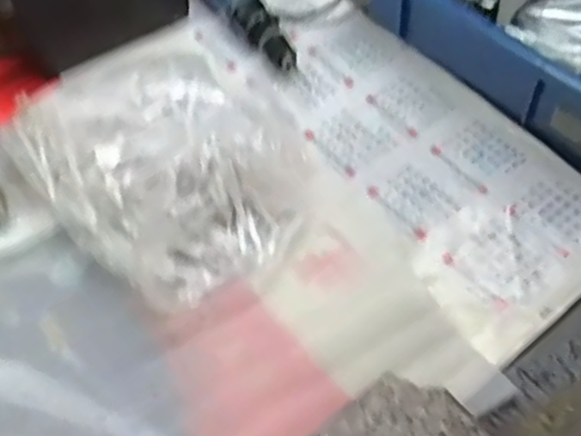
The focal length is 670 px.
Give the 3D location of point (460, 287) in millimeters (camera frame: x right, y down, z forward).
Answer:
(124, 51, 474)

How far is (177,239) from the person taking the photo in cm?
48.1

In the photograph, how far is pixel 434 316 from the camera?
0.457 metres

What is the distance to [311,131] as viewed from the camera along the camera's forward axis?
575 millimetres

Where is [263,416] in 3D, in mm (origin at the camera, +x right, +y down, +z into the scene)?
(-16, 123, 408)

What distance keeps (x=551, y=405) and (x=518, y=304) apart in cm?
7.5

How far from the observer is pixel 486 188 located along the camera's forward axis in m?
0.530

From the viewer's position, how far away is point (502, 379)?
42.2 centimetres

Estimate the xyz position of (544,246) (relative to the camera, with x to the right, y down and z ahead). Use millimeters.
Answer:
(194, 22, 491)

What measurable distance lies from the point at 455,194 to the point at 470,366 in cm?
15.1

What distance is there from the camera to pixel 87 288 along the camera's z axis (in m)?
0.475

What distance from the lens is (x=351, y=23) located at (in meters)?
0.671

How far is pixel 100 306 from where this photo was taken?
1.528 ft

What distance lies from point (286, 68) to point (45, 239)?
0.254 metres

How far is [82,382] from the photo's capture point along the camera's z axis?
43.7cm

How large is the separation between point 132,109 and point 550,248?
0.324 m
